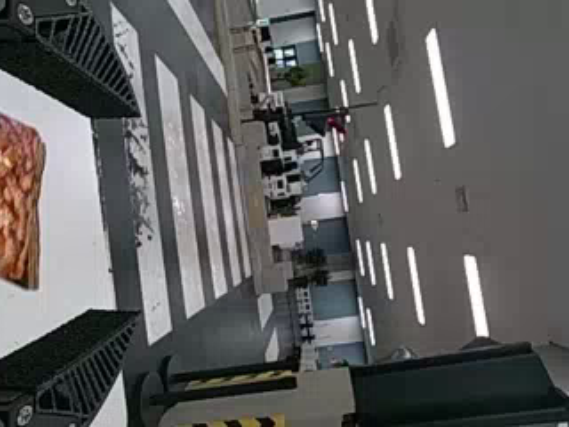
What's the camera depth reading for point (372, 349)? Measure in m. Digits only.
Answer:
12.39
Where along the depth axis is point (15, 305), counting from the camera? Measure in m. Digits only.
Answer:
0.43
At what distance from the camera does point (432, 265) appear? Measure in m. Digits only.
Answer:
5.32
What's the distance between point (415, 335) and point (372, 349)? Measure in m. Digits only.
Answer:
6.02
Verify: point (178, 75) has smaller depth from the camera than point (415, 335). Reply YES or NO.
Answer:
YES
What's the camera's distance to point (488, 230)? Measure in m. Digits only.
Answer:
3.57
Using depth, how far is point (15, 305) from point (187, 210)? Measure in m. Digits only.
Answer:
3.16
